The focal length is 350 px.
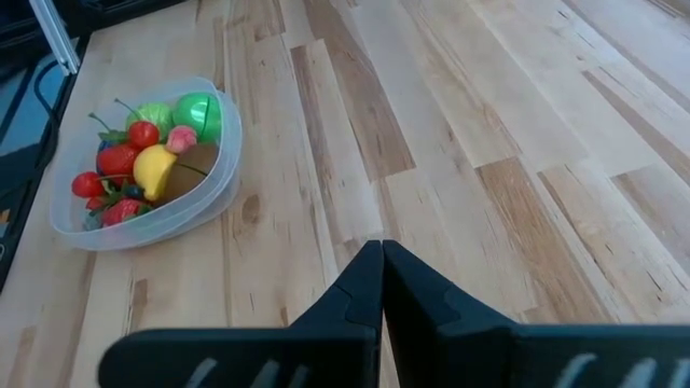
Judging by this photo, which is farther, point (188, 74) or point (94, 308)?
point (188, 74)

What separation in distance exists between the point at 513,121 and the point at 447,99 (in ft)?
0.216

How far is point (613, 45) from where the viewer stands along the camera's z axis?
345 mm

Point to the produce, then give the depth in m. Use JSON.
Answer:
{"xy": [152, 162], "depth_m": 0.306}

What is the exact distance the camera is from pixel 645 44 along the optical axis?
33.9 centimetres

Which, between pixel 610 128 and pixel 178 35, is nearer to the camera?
pixel 610 128

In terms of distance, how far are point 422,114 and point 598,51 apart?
7.41 inches

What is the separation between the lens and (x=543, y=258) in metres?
0.250

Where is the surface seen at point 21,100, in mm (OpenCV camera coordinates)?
(-477, -138, 501)

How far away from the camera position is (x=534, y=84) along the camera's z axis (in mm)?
338

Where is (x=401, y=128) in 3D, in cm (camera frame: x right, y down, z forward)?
(4.8, -6.5, 33.9)

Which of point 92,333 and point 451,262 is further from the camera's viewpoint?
point 92,333

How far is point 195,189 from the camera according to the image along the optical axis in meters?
0.273

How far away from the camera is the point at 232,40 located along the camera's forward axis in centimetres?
48.3

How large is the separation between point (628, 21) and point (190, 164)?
0.454 m

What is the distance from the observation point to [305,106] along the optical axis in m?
0.382

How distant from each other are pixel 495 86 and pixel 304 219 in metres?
0.228

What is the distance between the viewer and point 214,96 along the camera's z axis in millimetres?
345
